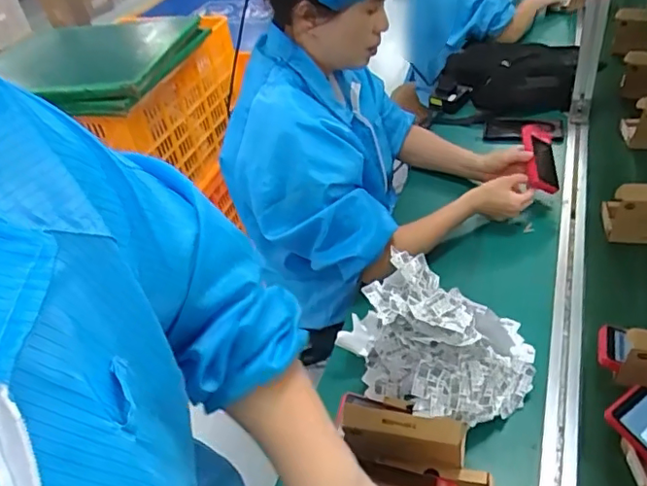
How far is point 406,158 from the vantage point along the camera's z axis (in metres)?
1.269

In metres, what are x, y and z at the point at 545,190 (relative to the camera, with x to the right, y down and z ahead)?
(0.396, -0.095, 0.995)

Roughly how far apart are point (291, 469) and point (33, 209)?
0.283 meters

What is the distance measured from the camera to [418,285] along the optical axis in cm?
69.8

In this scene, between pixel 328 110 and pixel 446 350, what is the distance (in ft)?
1.680

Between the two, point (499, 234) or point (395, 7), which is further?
point (395, 7)

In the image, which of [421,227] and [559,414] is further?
[421,227]

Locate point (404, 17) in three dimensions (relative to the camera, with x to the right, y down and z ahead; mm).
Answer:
(338, -942, 2325)

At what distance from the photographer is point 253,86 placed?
1.112 meters

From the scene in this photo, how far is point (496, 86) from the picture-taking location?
1466 millimetres

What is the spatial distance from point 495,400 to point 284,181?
0.490 metres

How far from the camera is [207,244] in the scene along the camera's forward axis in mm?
443

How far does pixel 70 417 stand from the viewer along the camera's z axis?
0.836ft

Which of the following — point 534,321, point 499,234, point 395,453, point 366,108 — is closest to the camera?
point 395,453

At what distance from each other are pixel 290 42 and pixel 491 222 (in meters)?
0.525

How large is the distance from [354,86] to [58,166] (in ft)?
3.006

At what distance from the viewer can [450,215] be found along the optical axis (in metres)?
1.005

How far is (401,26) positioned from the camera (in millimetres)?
2369

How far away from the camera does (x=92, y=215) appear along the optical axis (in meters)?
0.299

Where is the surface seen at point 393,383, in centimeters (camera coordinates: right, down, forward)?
(9.4, 18.7, 74.0)

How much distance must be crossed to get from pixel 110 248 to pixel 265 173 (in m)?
0.698

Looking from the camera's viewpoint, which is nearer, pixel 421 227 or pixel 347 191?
pixel 347 191

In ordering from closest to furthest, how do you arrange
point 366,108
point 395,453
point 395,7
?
point 395,453 < point 366,108 < point 395,7
